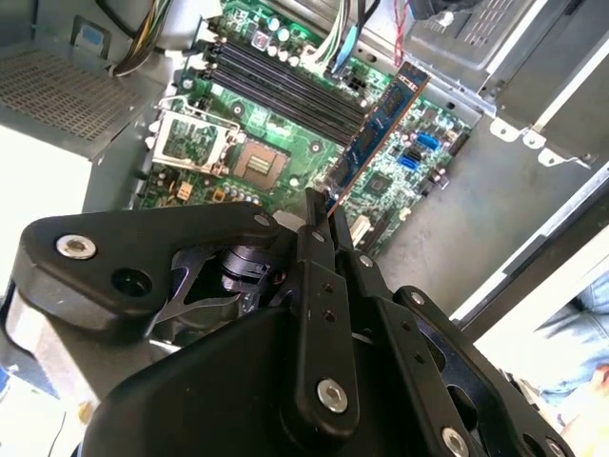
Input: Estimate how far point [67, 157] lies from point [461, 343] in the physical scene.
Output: Approx. 0.192 m.
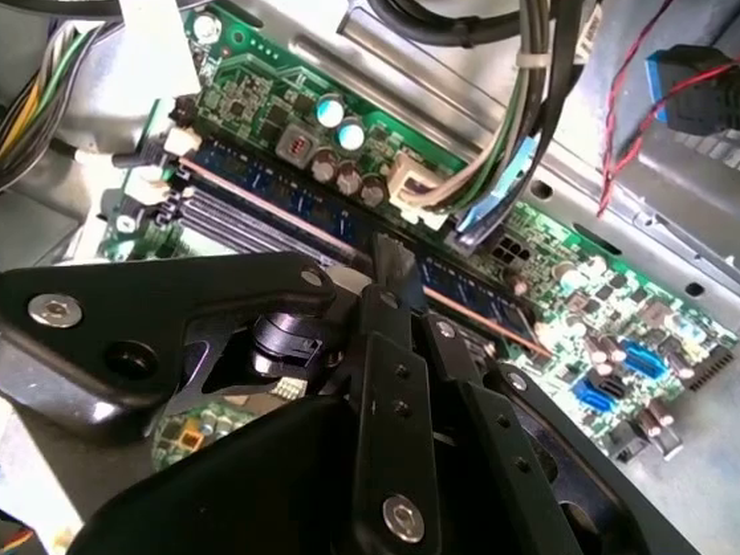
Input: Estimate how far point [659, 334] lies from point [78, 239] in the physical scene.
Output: Approx. 0.232 m.
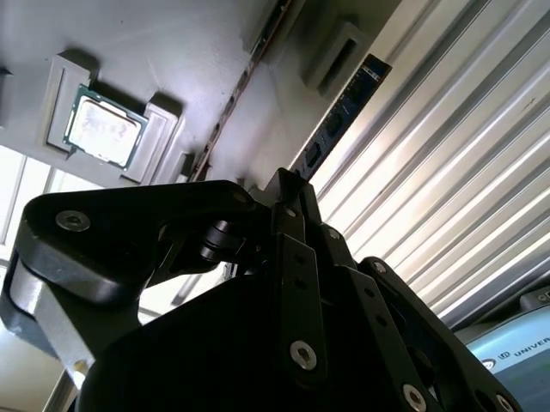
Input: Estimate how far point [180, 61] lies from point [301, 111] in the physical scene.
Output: Approx. 0.071 m.
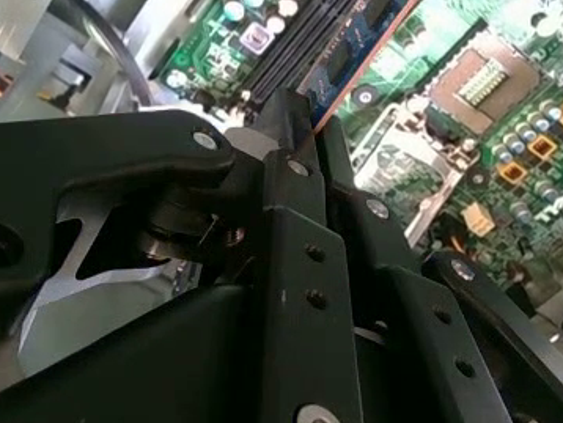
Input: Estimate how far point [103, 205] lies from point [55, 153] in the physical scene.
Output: Approx. 0.011 m.
